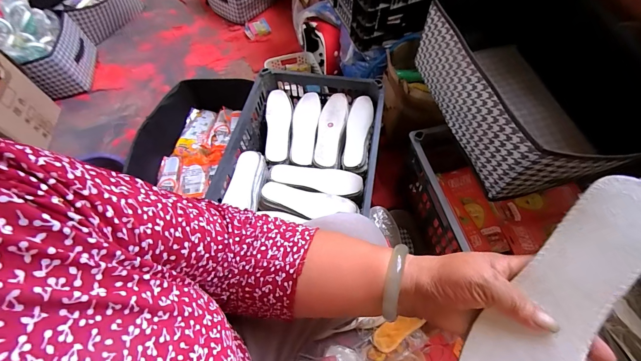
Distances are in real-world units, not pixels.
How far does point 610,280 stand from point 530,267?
48mm

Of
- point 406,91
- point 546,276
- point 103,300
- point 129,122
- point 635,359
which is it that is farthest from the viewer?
point 129,122

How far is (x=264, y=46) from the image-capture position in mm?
1393

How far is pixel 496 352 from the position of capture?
256 millimetres

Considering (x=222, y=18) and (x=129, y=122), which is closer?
(x=129, y=122)

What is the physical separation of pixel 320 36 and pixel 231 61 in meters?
0.463

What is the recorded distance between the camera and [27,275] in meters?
0.164

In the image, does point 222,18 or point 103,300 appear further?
point 222,18

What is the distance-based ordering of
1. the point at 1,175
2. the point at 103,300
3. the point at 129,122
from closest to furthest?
the point at 1,175, the point at 103,300, the point at 129,122

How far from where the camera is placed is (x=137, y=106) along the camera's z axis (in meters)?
1.212

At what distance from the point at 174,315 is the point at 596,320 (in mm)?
314

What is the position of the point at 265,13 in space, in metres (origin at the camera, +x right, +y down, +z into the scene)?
(-0.267, -0.812, 1.491)

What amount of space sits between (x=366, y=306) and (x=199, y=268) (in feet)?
0.533

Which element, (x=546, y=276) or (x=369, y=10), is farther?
(x=369, y=10)

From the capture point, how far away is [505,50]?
0.814m

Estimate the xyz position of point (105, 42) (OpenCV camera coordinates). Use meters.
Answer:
(-1.063, -0.684, 1.516)

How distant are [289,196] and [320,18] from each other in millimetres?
716

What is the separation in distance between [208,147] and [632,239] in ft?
3.304

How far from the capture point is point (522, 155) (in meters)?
0.507

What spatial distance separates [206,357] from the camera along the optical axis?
0.237m

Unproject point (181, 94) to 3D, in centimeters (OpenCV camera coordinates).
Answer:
(-47.0, -29.1, 103.6)

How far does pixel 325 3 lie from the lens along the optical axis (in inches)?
42.11

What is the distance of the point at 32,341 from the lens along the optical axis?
15.0cm
